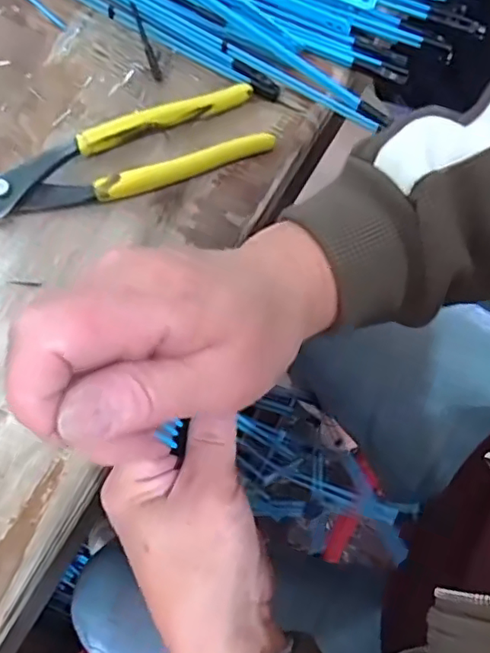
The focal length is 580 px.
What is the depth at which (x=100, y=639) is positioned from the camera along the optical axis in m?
0.400

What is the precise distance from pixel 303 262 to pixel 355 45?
21.3cm

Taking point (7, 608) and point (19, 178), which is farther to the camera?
point (19, 178)

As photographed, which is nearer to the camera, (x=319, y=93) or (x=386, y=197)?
(x=386, y=197)

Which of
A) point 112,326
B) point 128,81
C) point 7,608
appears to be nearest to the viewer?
point 112,326

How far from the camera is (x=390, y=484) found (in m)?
0.447

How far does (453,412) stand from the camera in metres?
0.414

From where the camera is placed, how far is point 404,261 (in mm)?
231

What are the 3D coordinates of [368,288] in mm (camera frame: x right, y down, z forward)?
(51, -16, 234)

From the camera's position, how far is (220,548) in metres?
0.226

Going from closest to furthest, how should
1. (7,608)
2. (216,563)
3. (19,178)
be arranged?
(216,563) < (7,608) < (19,178)

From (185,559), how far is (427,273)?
0.496ft

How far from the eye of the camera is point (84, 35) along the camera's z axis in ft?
1.256

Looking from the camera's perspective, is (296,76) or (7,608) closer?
(7,608)

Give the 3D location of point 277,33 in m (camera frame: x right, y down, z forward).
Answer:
(0.020, -0.177, 0.360)

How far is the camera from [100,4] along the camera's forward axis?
1.265 feet

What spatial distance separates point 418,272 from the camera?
0.773 ft

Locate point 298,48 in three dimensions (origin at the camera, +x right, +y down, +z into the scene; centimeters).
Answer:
(3.4, -17.0, 36.2)

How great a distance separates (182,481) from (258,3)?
0.949 feet

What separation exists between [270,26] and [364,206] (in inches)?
7.42

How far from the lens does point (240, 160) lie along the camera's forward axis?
1.119 feet

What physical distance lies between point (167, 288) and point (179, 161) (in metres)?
0.186

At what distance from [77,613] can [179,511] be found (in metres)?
0.251
